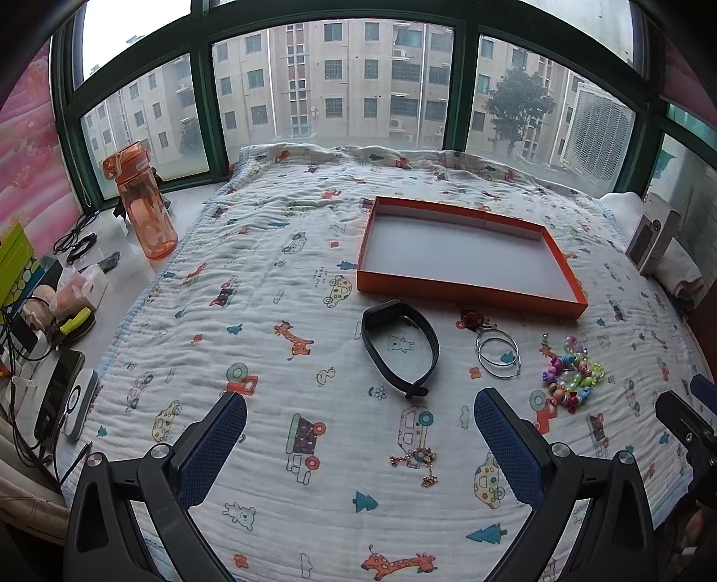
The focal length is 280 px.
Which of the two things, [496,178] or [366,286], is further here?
[496,178]

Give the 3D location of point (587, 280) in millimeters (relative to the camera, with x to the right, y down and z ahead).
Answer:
(380, -52, 339)

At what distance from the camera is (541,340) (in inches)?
10.45

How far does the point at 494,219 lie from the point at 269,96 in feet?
1.895

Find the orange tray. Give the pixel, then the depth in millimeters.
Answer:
[471,293], 287 millimeters

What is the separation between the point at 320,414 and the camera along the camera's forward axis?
218mm

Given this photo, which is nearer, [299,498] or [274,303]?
[299,498]

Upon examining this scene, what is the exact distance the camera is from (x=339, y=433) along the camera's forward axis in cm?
20.7

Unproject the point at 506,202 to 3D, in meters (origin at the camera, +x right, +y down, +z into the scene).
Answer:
(0.310, -0.230, 0.488)

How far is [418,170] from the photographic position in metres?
0.555

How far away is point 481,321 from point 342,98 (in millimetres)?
575

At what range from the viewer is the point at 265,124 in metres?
0.541

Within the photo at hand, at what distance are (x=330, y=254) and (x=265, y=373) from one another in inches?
7.27

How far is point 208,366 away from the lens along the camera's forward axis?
0.799 feet

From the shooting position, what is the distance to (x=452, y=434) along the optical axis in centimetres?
20.4

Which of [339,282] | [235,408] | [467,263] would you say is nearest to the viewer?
[235,408]

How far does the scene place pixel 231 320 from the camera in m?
0.284

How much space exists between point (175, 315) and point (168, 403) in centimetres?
12.4

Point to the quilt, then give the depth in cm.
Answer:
(278, 394), 22.8 cm
